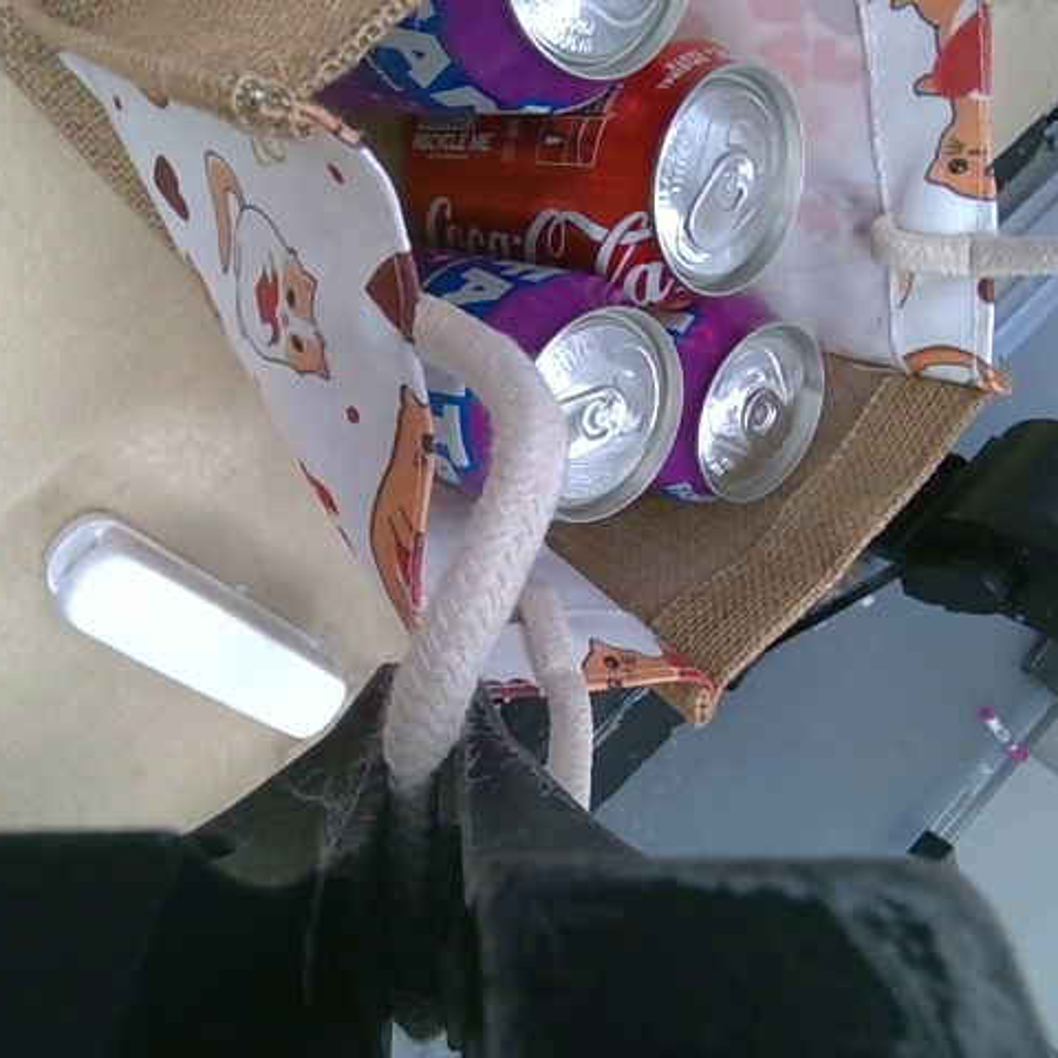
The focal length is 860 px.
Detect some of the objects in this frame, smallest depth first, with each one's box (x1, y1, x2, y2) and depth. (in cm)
1. purple soda can: [322, 0, 685, 115]; 18.1 cm
2. red soda can: [406, 40, 802, 309]; 20.3 cm
3. purple soda can: [417, 249, 681, 522]; 21.0 cm
4. purple soda can: [655, 295, 824, 503]; 24.3 cm
5. white plastic object: [46, 514, 346, 738]; 24.4 cm

